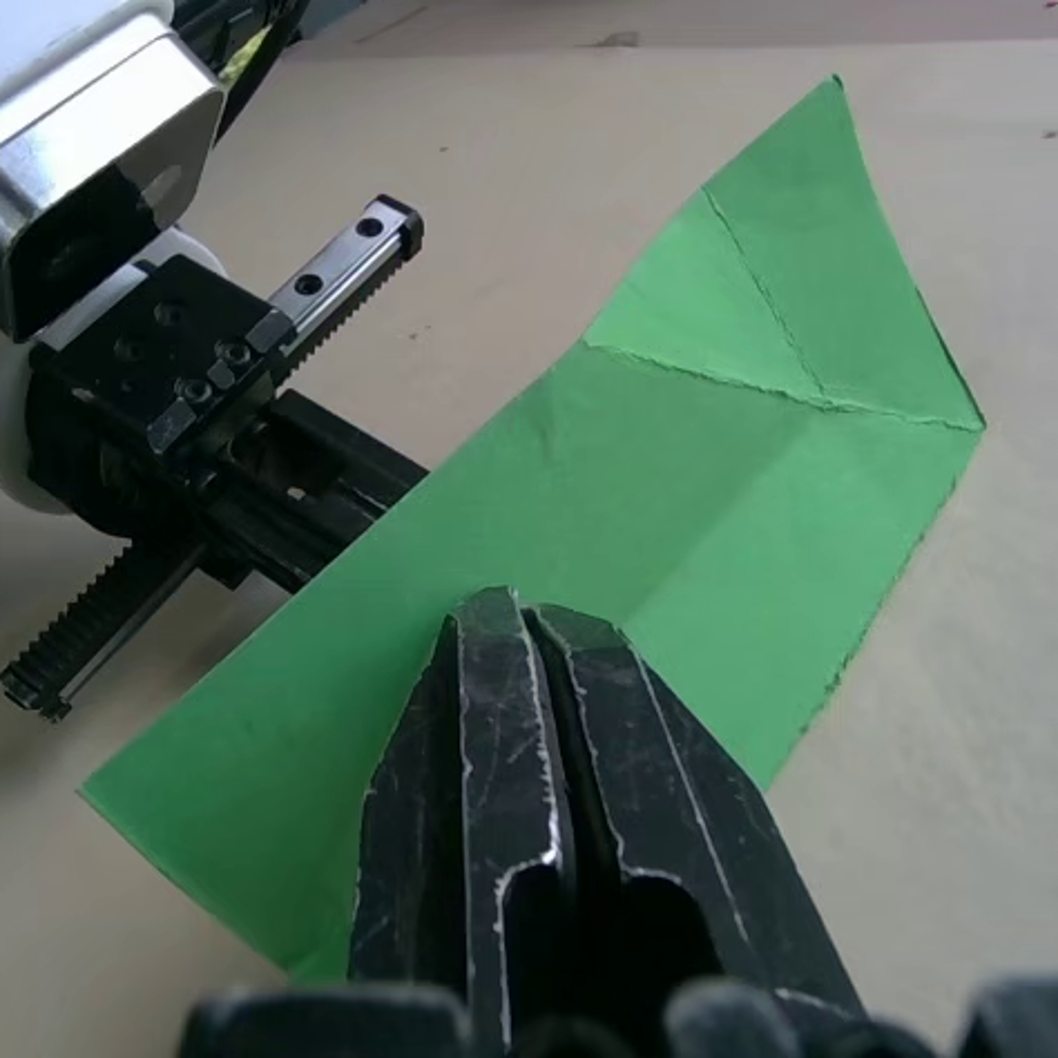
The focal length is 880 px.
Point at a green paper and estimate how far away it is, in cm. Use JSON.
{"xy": [722, 478], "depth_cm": 13.8}
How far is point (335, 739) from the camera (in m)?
0.105
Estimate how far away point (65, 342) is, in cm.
16.2
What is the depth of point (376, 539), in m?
0.120
